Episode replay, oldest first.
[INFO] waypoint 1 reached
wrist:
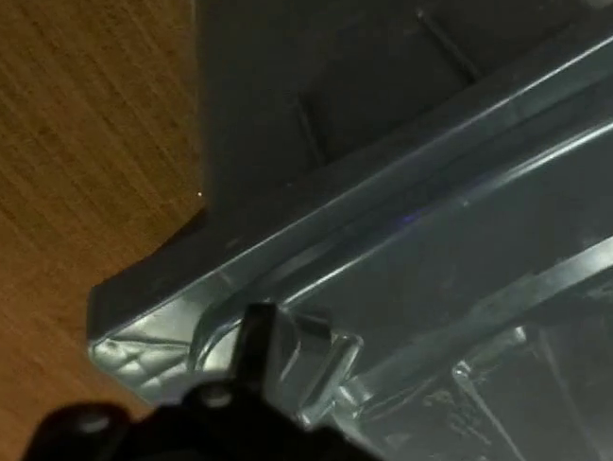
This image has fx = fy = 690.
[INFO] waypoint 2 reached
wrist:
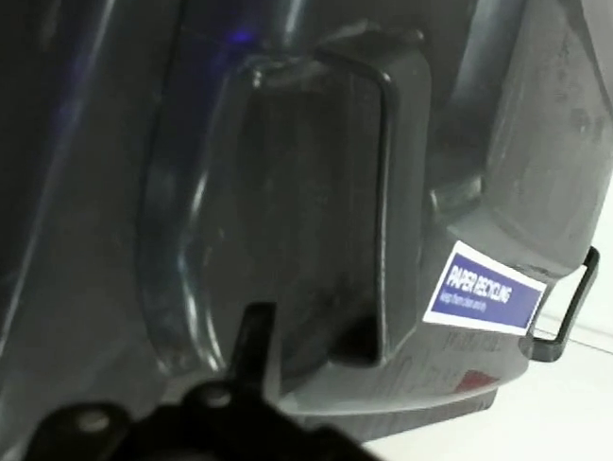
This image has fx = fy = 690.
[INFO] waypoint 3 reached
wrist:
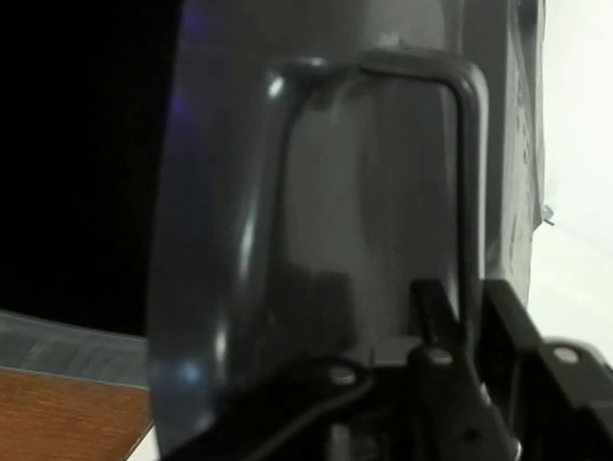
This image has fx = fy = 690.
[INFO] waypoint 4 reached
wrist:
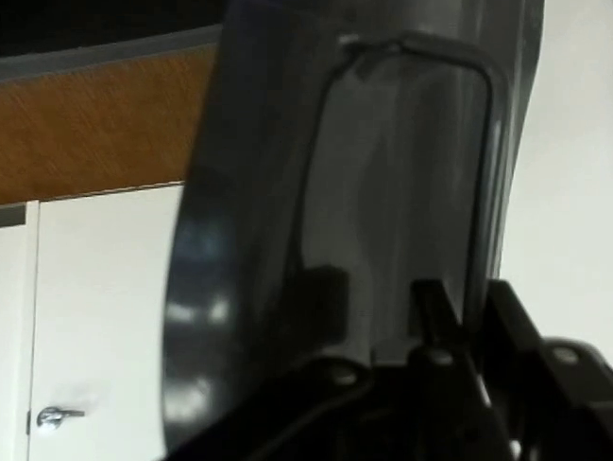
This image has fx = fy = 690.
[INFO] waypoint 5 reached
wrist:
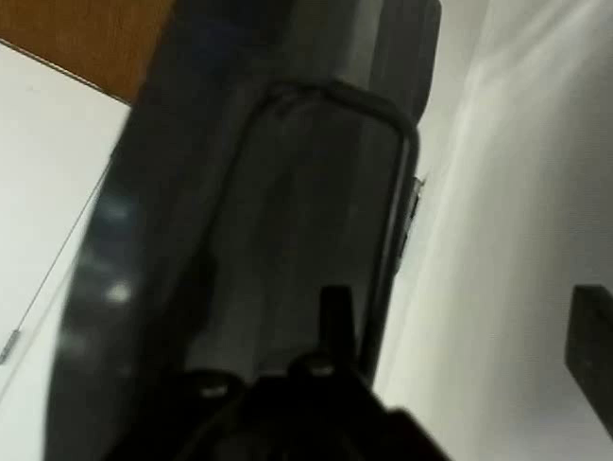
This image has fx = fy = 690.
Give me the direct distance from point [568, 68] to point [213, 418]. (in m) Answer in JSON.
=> {"estimate_m": 0.674}
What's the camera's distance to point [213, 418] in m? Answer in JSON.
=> {"estimate_m": 0.108}
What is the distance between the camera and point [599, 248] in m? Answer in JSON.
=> {"estimate_m": 0.520}
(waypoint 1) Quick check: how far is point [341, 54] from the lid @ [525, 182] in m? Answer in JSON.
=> {"estimate_m": 0.284}
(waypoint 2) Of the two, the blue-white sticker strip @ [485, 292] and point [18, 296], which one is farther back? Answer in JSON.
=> {"estimate": "blue-white sticker strip @ [485, 292]"}
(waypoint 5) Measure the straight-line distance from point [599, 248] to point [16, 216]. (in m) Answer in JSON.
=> {"estimate_m": 2.383}
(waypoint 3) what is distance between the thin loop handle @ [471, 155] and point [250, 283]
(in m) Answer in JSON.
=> {"estimate_m": 0.050}
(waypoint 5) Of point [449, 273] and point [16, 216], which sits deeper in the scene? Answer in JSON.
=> {"estimate": "point [16, 216]"}
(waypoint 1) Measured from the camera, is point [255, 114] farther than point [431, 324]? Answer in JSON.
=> {"estimate": true}
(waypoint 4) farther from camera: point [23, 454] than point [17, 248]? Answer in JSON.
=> {"estimate": false}
